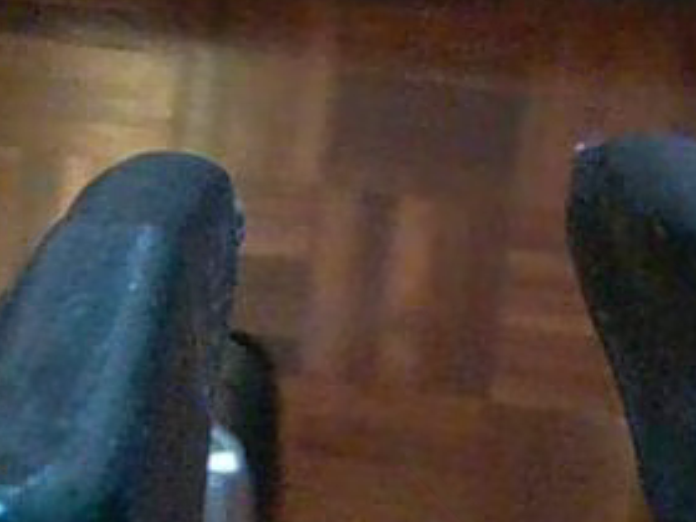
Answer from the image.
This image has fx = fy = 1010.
Say which is nearer to the lens: the point at (630, 393) or the point at (90, 334). Answer: the point at (90, 334)
Looking at this photo, would you say the point at (70, 217) is nearer to the camera than the point at (393, 115)? Return a boolean. Answer: true
I want to know how far the point at (70, 217) is from the point at (393, 115). In centimetres, please. Answer: 61.3cm
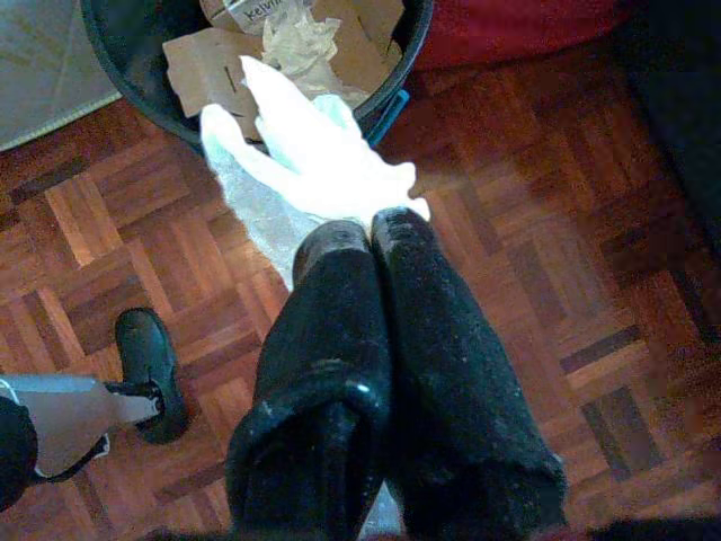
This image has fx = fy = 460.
Say which is nearer to the lens: the point at (447, 276) or the point at (585, 463). Answer: the point at (447, 276)
Looking at this photo, would you say the point at (498, 354) is nearer to the camera than the point at (364, 37)? Return a boolean. Answer: true
I want to know how far the point at (498, 354) is from the point at (585, 463). In centimetres, please. Answer: 74.5cm
